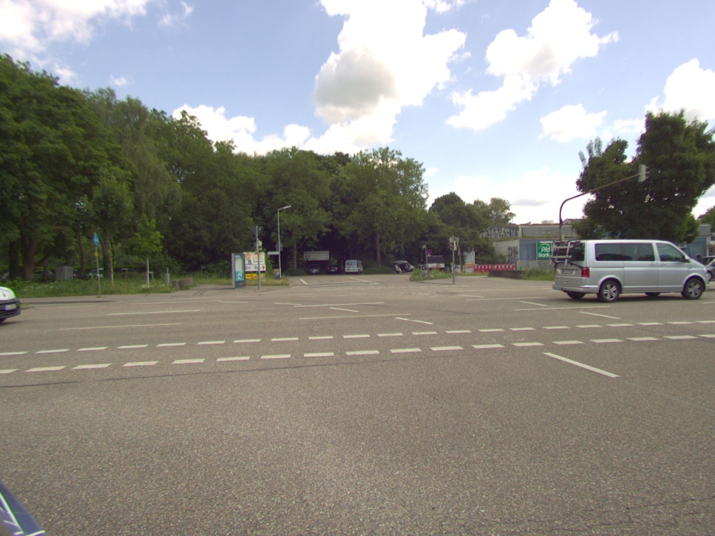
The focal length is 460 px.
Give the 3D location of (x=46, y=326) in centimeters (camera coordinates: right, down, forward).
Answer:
(-815, 149, 1205)

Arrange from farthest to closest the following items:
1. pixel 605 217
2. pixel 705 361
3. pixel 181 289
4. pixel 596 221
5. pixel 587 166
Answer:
pixel 596 221 > pixel 587 166 > pixel 605 217 > pixel 181 289 > pixel 705 361

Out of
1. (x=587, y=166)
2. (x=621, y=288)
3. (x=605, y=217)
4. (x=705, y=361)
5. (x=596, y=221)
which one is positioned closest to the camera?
(x=705, y=361)

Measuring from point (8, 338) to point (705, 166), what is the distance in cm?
3980

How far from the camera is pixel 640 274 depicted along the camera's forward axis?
14.3 metres

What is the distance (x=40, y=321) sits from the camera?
1310cm

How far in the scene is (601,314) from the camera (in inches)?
440

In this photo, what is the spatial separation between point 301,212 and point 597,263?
57.4 meters

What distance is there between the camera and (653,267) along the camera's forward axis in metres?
14.3

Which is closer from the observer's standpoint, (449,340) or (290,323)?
(449,340)

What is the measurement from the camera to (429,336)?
343 inches

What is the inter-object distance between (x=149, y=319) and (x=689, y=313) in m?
14.0

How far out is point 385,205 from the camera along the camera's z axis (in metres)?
67.9

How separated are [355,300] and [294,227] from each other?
42.4 meters

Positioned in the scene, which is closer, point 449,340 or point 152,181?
point 449,340

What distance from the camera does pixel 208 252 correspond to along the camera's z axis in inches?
1910

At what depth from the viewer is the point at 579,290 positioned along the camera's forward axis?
1398 centimetres

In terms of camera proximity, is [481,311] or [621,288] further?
[621,288]

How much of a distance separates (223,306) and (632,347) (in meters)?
12.4

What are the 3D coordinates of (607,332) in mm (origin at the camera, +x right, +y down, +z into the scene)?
(4714, 1184, 8610)

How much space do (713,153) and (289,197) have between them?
146 feet

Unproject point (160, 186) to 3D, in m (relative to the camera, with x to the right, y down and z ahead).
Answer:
(-19.55, -7.87, 45.50)

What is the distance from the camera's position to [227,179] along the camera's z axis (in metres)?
58.6
